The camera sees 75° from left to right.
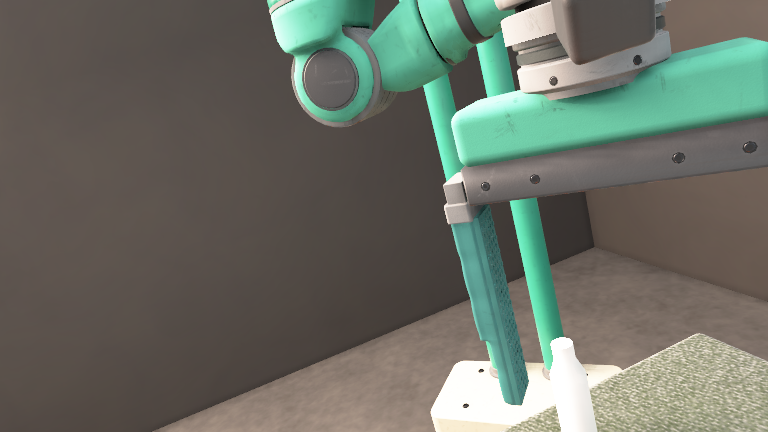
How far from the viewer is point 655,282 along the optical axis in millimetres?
2362

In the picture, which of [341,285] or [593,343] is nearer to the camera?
[593,343]

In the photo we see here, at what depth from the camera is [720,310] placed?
79.65 inches

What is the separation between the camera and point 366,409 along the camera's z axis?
202.9cm

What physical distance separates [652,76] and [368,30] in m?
0.530

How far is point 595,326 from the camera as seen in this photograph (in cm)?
215.2

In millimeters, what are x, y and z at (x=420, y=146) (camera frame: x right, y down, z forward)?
(181, -345, 2479)

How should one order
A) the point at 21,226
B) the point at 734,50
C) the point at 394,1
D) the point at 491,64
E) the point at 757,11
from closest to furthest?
the point at 734,50 → the point at 491,64 → the point at 757,11 → the point at 21,226 → the point at 394,1

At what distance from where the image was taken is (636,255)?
2.610 meters

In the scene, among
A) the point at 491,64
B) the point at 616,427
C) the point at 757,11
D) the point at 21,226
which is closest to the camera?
the point at 616,427

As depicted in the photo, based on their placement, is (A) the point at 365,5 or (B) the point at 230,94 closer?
(A) the point at 365,5

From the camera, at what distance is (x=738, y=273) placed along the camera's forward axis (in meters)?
2.076

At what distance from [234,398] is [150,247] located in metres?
0.823

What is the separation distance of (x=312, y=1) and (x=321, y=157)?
1765 mm

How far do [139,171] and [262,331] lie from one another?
35.82 inches

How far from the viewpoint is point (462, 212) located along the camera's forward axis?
267 millimetres

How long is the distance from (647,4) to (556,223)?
2.816 m

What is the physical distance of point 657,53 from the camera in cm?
20.1

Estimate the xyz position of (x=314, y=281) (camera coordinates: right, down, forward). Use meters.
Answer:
(-0.337, 0.318, 2.425)

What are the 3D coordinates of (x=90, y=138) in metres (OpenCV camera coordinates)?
(-1.194, -0.315, 2.033)

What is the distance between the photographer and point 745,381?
64.0 centimetres

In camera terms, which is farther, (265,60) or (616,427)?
(265,60)

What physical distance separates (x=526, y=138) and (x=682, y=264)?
98.83 inches
